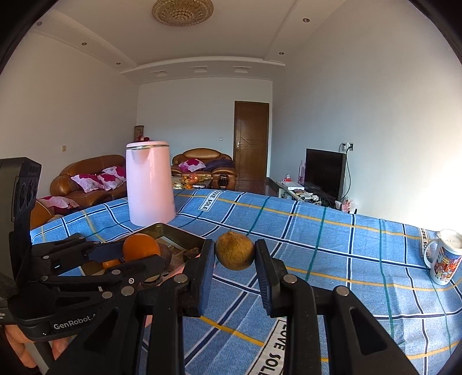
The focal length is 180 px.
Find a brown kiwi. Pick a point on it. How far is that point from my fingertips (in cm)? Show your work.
Where the fingertips would meet: pixel (234, 247), depth ≈ 12.9 cm
Brown kiwi: pixel (235, 251), depth ≈ 10.7 cm
Forward = object depth − fingertip depth = 10.7 − 12.9 = -2.2 cm
Right of the fingertips ≈ 0.0 cm
Down from the fingertips ≈ -0.4 cm
Straight-line distance = √(forward² + right² + down²) = √((-2.2)² + 0.0² + (-0.4)²) = 2.2 cm
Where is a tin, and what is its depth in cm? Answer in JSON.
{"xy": [173, 230], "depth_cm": 33.8}
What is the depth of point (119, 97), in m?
2.962
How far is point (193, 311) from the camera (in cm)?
6.1
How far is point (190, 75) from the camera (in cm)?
356.5
